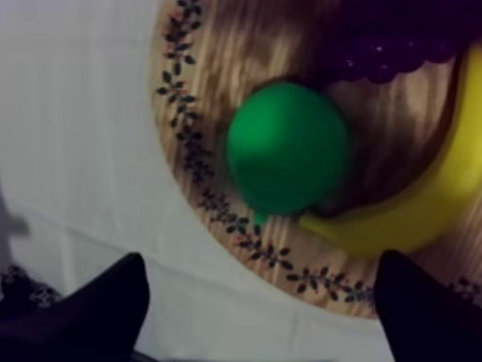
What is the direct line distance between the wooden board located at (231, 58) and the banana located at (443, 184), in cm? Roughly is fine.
My estimate is 15 cm.

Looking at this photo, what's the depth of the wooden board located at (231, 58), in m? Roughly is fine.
Maybe 0.23 m.

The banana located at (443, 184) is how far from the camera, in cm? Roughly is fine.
It's about 18 cm away.

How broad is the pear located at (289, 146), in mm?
Best guess: 65 mm.

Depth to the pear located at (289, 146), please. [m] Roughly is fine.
Depth: 0.18 m.

